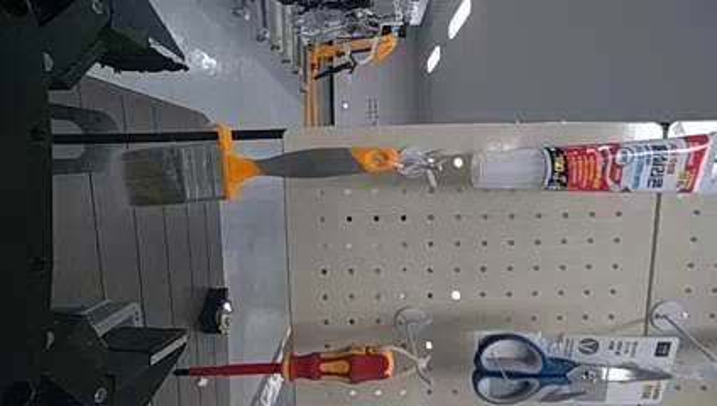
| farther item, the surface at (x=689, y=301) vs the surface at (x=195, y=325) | surface at (x=195, y=325) |
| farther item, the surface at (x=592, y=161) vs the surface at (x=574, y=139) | surface at (x=574, y=139) |
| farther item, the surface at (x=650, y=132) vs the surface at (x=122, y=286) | surface at (x=122, y=286) |
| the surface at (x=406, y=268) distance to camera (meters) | 0.40 |
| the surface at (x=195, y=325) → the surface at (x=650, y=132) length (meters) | 0.82 |
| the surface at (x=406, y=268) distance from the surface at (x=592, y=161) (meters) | 0.20 |
